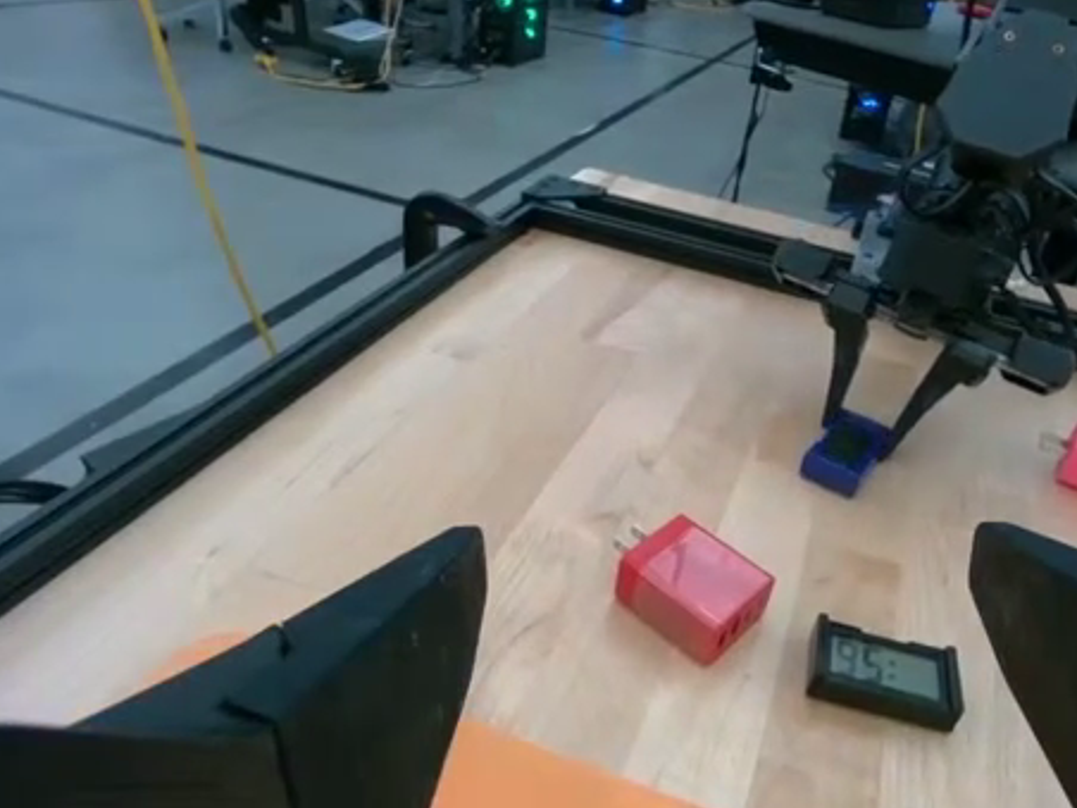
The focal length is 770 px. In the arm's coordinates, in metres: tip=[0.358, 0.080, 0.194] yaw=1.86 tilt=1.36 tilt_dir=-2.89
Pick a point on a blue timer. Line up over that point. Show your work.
Blue timer: at (844, 458)
Where the gripper would land: below the picture
Offset right in the picture ≈ 0.121 m
Offset up in the picture ≈ 0.276 m
Picture right, in the arm's axes = (cos(yaw), sin(yaw)) = (cos(1.86), sin(1.86)) = (-0.285, 0.958)
Picture up, in the arm's axes = (-sin(yaw), cos(yaw)) = (-0.958, -0.285)
Move = offset right * picture right + offset up * picture up = 0.121 * (-0.285, 0.958) + 0.276 * (-0.958, -0.285) = (-0.299, 0.037) m
New position = tip + move = (0.358, 0.080) + (-0.299, 0.037) = (0.059, 0.117) m
Distance to move = sqrt((-0.299)^2 + 0.037^2) = 0.301 m
Lined up before the move (within 0.02 m)? 0.301 >= 0.02, so no
